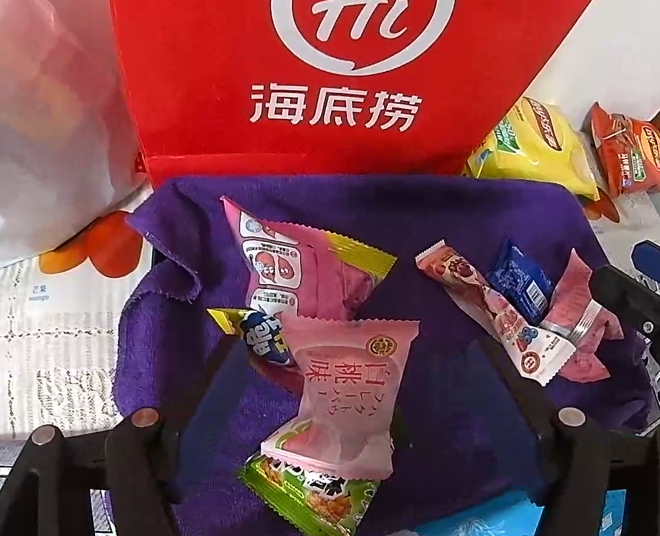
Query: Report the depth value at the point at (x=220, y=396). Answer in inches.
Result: about 3.7 inches
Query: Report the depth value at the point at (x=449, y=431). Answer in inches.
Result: about 8.1 inches
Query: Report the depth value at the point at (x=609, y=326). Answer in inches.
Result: about 8.2 inches
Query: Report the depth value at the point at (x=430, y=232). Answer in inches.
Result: about 10.5 inches
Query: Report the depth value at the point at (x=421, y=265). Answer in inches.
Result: about 9.9 inches
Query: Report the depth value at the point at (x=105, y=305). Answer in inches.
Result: about 8.2 inches
